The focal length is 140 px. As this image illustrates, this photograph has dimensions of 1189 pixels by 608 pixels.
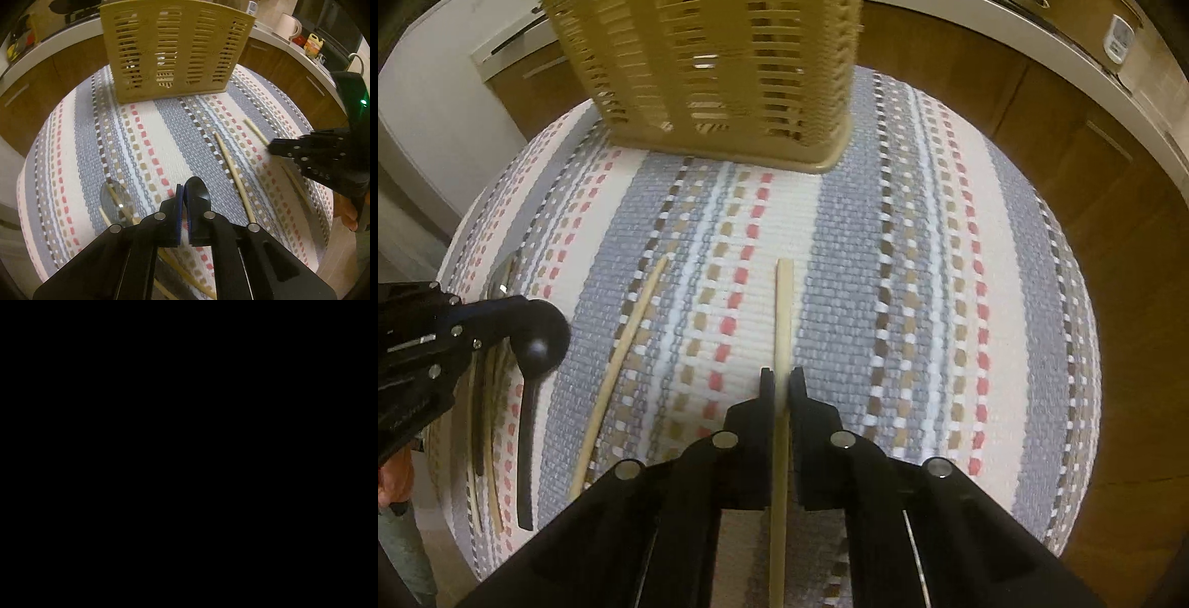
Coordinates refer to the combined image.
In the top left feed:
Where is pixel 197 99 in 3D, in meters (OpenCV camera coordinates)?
(0.019, -0.083, 0.207)

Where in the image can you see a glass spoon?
(116,198)

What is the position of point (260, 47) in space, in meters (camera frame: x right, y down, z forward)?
(0.355, -0.499, 0.462)

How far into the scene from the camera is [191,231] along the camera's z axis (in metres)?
0.073

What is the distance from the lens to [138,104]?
18.8 cm

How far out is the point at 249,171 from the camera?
0.536 ft

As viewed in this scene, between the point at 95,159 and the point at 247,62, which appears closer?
the point at 95,159

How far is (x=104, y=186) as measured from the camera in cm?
13.3

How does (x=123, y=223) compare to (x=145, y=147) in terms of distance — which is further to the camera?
(x=145, y=147)

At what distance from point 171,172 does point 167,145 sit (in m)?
0.033

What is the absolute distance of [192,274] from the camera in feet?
0.342

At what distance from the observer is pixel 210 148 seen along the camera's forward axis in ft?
0.559

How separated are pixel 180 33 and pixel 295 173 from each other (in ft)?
0.810

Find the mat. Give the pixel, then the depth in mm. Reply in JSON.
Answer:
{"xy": [143, 143], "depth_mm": 162}

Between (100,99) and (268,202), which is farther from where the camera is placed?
(100,99)

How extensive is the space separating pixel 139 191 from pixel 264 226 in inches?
5.87

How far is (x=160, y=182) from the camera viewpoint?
144 millimetres

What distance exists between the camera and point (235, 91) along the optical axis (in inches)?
9.15

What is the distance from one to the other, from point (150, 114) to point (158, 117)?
0.013m
